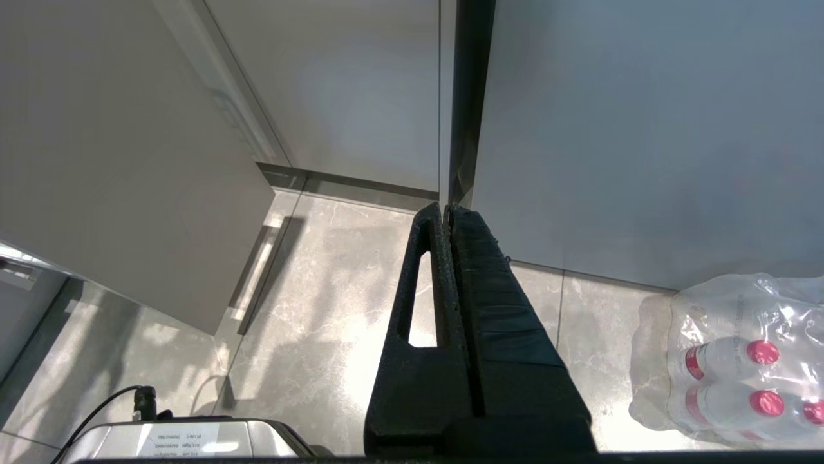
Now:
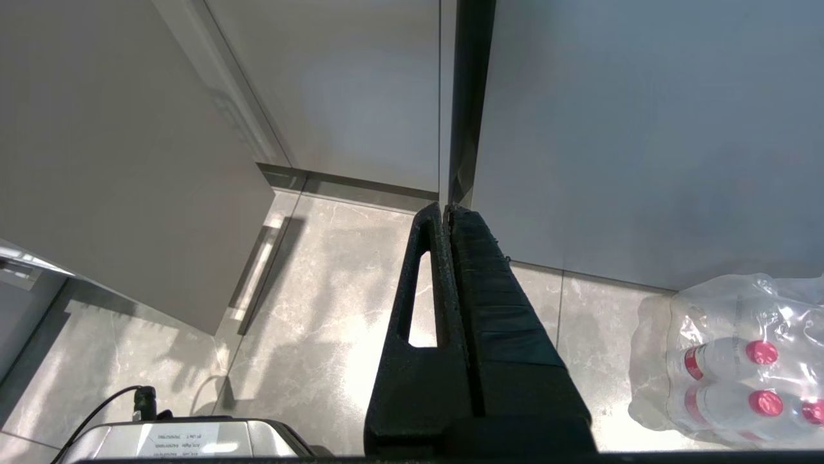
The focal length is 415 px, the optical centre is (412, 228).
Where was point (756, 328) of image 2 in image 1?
[757, 328]
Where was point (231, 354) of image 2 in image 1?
[231, 354]
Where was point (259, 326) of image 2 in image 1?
[259, 326]
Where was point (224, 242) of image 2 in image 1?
[225, 242]
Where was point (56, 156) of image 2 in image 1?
[56, 156]
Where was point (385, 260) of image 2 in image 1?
[386, 260]
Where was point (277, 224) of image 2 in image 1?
[277, 224]
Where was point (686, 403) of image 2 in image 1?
[687, 403]
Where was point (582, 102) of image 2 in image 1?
[583, 102]
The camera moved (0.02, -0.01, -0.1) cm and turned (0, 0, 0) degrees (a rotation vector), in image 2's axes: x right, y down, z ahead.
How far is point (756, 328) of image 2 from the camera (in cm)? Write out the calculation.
Match in image 1: (757, 328)
Lens distortion: too large to triangulate
Depth by eye: about 60.1 cm
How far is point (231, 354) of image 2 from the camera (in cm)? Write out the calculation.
Match in image 1: (231, 354)
Lens distortion: small
Corrected for the turn = (231, 354) rotated by (0, 0, 0) degrees = (231, 354)
Shift in x = 231 - 231 = 0 px, too small to triangulate
Depth by eye: about 81.5 cm
